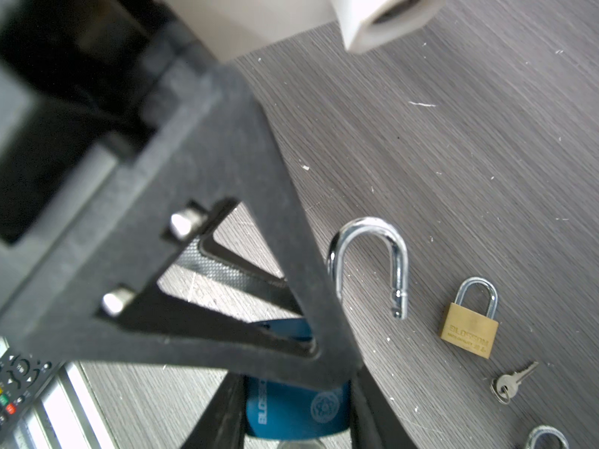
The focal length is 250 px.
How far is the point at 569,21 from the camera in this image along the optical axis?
228 mm

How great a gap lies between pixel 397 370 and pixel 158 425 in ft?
0.66

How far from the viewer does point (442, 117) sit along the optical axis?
22.5 cm

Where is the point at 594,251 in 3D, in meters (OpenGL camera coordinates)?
(0.229, -0.019, -0.196)

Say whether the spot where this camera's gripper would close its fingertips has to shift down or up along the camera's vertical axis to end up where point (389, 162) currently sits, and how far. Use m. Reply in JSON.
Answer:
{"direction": "up", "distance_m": 0.102}

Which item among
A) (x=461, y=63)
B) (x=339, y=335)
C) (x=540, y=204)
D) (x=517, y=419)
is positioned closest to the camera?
(x=339, y=335)

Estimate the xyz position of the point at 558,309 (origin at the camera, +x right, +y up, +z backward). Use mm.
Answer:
(198, -61, -193)

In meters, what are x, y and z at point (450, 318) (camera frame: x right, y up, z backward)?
(0.114, -0.067, -0.190)

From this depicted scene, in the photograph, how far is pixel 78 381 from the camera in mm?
217

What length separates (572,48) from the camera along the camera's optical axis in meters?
0.22

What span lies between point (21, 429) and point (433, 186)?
40.6cm

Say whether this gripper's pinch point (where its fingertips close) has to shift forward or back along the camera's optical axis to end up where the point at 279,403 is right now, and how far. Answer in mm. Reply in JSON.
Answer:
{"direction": "back", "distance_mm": 19}

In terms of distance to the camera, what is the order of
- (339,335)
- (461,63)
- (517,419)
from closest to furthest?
(339,335) < (517,419) < (461,63)

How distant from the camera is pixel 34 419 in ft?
0.70

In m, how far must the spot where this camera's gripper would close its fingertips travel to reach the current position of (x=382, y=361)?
0.13

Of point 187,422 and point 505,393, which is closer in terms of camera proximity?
point 505,393

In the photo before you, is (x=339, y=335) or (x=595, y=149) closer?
(x=339, y=335)

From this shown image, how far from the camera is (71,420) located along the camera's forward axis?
0.696 ft

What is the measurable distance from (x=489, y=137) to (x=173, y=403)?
34.2 centimetres

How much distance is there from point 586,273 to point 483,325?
0.298ft

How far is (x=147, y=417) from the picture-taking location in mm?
208

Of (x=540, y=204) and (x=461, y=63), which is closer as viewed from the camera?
(x=540, y=204)

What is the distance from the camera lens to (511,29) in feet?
0.76

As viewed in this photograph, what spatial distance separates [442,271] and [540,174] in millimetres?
112

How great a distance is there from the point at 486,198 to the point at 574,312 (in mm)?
100

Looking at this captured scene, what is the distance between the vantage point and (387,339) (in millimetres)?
200

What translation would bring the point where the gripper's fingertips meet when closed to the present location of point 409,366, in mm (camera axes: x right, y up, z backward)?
(87, -52, -102)
